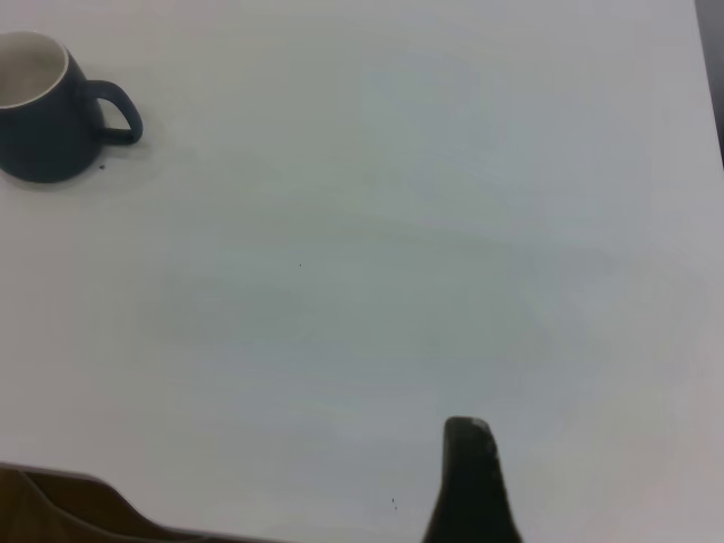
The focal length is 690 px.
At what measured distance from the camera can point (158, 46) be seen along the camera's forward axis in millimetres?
643

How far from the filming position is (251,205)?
1.830 feet

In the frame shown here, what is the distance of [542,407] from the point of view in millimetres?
478

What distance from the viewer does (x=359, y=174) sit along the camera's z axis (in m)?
0.57

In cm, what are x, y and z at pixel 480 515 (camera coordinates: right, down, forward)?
(1.7, 3.2, 9.3)

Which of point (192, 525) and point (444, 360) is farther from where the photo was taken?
point (444, 360)

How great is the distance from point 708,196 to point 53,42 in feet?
1.74

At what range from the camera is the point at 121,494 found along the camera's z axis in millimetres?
446

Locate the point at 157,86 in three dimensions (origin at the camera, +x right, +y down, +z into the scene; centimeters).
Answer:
(-17.7, -17.0, 61.8)

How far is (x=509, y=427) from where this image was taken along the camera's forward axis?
1.548 ft

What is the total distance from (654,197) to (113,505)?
1.537 ft

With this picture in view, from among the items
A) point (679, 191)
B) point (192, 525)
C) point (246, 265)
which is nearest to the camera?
point (192, 525)

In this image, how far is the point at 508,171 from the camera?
1.900 ft

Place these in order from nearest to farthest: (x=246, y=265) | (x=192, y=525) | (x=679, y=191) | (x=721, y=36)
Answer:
(x=192, y=525) → (x=246, y=265) → (x=679, y=191) → (x=721, y=36)

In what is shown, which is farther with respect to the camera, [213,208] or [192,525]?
[213,208]

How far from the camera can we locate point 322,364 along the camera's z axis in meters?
0.49

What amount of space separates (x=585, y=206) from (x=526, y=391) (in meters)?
0.17

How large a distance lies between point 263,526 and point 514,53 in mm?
470

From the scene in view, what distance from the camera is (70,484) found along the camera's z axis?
44.9 cm

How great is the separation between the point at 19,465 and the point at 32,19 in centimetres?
42.8

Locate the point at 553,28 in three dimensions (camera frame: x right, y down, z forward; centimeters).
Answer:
(18.9, -23.8, 66.3)

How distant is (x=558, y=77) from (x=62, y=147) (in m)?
0.43
